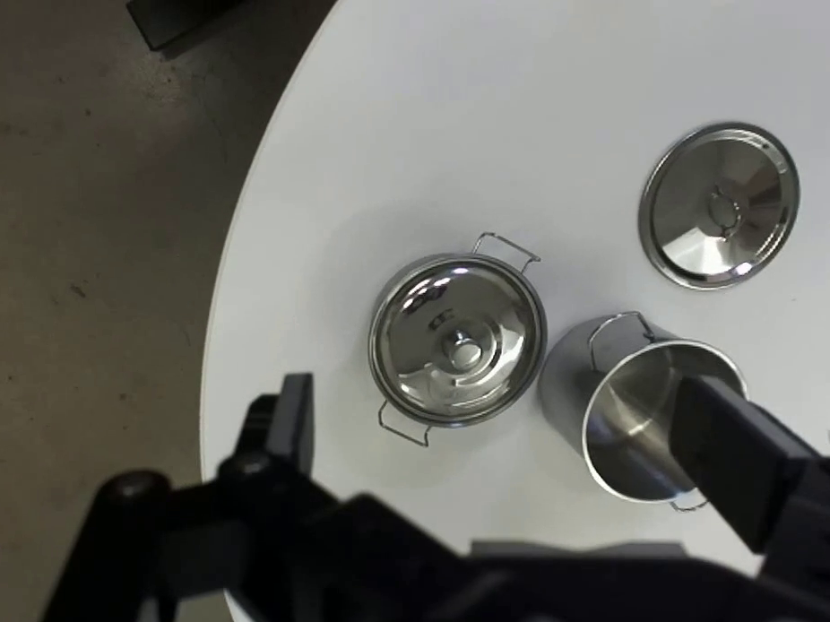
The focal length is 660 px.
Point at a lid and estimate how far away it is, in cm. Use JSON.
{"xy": [719, 198], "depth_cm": 38.2}
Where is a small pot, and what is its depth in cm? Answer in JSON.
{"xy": [619, 361], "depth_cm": 32.4}
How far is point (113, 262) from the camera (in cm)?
111.8
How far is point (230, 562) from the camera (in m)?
0.11
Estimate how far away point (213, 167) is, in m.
1.09
